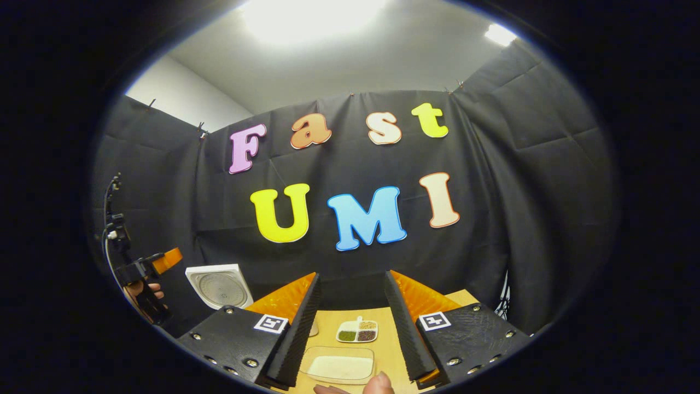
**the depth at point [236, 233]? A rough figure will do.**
About 84 centimeters.

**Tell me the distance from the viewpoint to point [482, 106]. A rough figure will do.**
About 68 centimeters.

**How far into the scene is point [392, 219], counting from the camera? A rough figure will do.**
About 85 centimeters.

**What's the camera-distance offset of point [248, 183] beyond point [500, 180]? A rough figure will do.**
About 20 centimeters.

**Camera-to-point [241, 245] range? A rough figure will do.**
About 83 centimeters.

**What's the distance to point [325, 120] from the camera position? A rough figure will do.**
About 93 centimeters.

